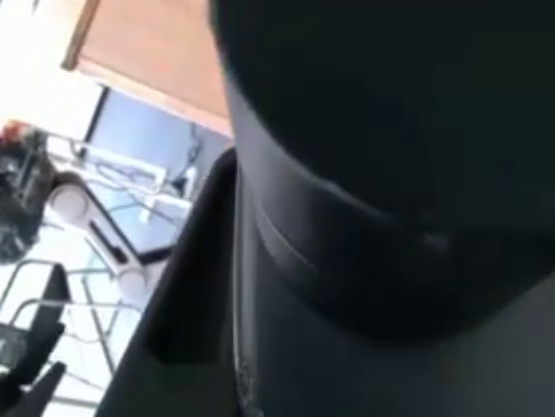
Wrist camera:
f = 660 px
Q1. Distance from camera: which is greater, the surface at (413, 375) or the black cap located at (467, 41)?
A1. The surface at (413, 375)

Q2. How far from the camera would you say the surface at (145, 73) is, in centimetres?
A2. 90.8 centimetres

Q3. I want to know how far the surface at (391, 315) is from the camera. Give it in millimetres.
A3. 60 millimetres

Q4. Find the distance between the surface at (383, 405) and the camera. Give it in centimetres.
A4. 6.9 centimetres

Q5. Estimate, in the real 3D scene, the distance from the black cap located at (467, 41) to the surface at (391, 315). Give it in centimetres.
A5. 2.7 centimetres

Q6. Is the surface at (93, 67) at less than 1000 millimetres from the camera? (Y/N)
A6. Y

